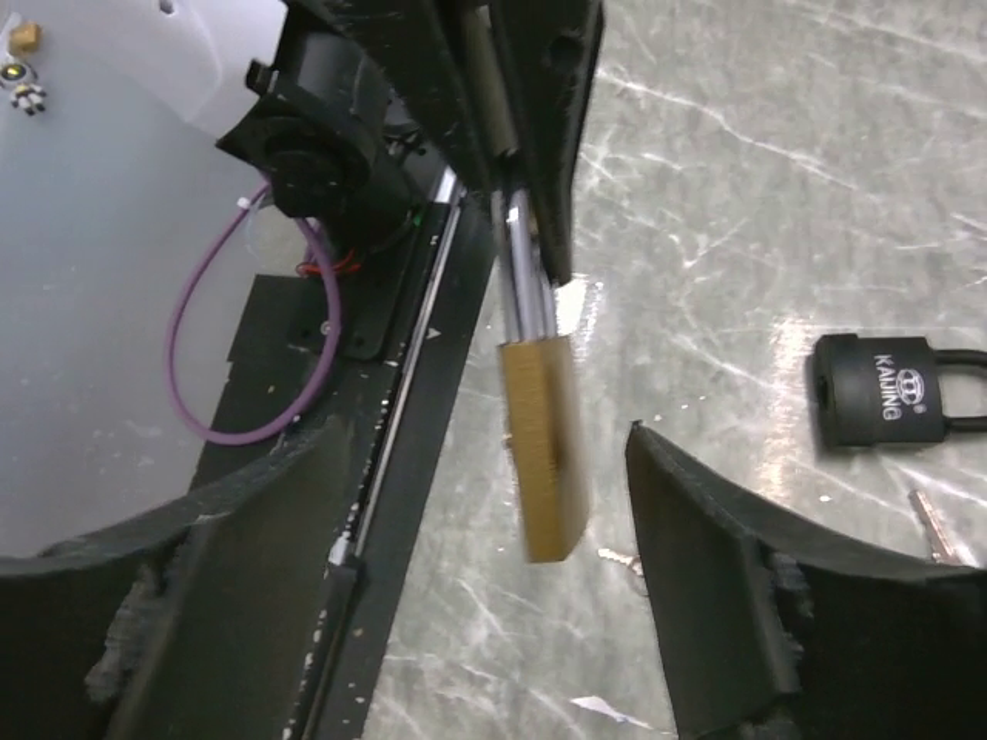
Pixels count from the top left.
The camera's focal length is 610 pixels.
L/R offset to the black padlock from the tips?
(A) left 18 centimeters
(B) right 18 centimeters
B
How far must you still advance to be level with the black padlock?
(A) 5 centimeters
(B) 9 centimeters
B
